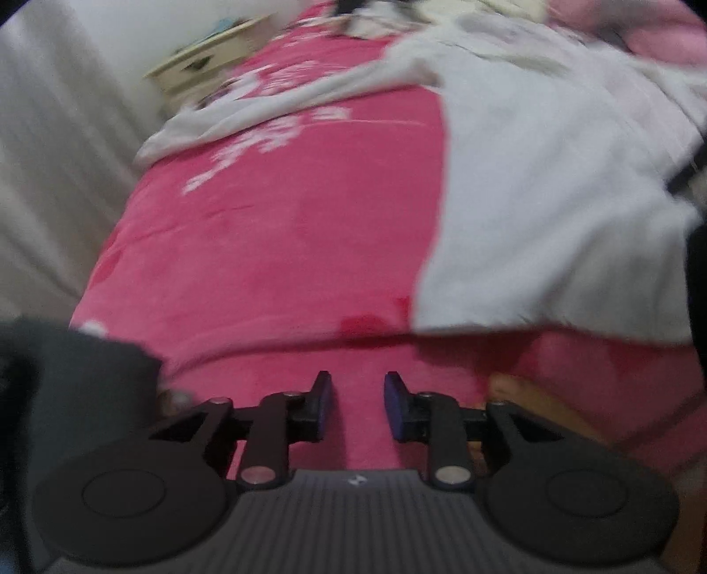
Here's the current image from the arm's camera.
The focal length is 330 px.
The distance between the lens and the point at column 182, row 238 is 0.26 meters.
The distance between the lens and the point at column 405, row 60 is 0.34 meters.
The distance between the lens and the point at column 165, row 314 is 0.22 meters.
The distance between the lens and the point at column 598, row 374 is 0.14 meters.
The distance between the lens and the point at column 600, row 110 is 0.25 meters.
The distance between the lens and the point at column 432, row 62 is 0.31 meters.
